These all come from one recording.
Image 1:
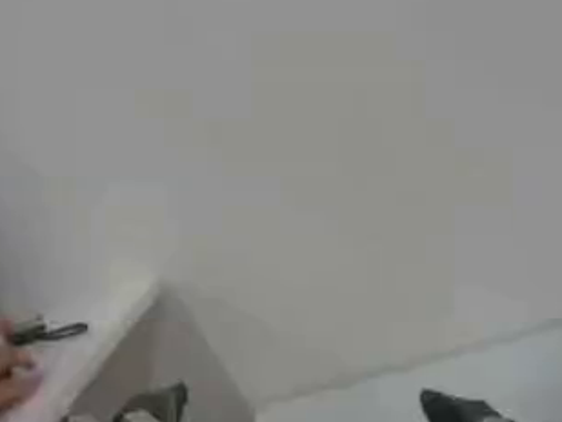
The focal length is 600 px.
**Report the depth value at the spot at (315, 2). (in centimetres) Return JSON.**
{"estimate_cm": 65.1}

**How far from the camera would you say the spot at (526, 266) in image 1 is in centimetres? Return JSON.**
{"estimate_cm": 67.9}

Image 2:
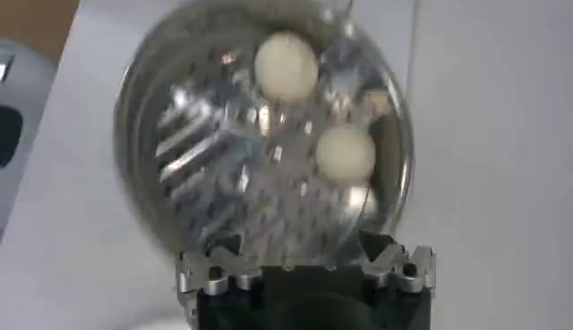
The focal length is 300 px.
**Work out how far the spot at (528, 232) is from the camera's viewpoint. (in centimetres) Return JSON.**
{"estimate_cm": 63.7}

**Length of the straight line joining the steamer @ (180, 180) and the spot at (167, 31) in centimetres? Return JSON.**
{"estimate_cm": 13.9}

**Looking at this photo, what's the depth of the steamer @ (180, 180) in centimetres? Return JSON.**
{"estimate_cm": 30.4}

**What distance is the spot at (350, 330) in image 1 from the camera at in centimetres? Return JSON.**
{"estimate_cm": 72.5}

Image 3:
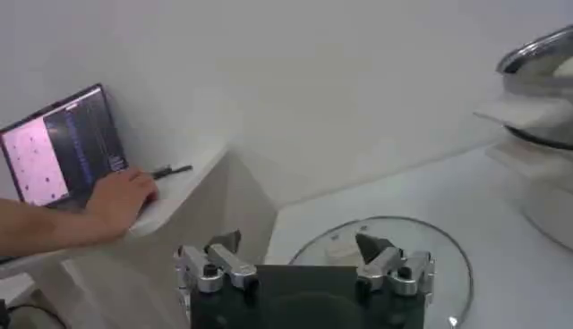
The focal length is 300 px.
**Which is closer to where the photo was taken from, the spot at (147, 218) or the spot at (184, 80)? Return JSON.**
{"estimate": "spot at (147, 218)"}

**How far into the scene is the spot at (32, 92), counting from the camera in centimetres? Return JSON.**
{"estimate_cm": 76.1}

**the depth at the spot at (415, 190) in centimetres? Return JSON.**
{"estimate_cm": 59.8}

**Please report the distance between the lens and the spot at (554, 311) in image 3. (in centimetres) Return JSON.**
{"estimate_cm": 30.7}

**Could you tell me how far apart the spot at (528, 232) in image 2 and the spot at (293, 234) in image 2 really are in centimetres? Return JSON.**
{"estimate_cm": 59.4}

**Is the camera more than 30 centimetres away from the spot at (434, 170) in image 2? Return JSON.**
{"estimate": true}

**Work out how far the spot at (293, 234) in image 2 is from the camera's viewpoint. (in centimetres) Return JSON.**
{"estimate_cm": 34.1}

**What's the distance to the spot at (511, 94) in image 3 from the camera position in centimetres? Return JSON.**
{"estimate_cm": 33.5}

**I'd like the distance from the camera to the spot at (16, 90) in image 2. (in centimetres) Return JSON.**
{"estimate_cm": 80.8}

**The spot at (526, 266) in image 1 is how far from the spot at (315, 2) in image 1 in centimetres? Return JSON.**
{"estimate_cm": 37.3}

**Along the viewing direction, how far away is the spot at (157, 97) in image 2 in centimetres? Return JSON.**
{"estimate_cm": 29.4}

